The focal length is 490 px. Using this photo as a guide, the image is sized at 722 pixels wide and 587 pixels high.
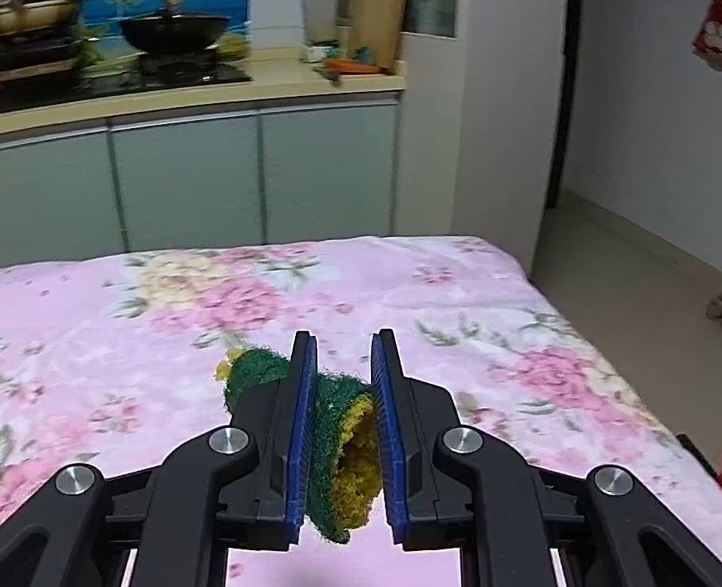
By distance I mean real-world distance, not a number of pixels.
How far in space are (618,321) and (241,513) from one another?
181.1cm

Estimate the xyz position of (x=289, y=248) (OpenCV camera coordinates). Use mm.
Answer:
(-81, -51, 553)

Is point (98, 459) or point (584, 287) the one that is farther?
point (584, 287)

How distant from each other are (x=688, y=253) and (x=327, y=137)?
1.74 metres

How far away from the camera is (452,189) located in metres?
1.13

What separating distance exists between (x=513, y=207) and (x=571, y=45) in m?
1.46

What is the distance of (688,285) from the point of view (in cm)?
180.9

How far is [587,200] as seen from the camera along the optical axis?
7.857ft

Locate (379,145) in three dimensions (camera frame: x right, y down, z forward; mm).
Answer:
(51, -395, 1278)

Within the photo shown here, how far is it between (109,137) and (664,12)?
2199 millimetres

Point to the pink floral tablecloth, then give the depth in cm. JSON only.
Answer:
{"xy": [83, 417], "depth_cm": 32.4}

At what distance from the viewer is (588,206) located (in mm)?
2388

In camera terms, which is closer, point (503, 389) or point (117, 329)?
point (503, 389)

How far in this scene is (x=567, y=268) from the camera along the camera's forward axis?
75.97 inches

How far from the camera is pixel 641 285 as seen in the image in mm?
1817

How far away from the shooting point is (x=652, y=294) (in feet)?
5.79

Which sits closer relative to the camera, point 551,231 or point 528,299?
point 528,299

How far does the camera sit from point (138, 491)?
73 mm
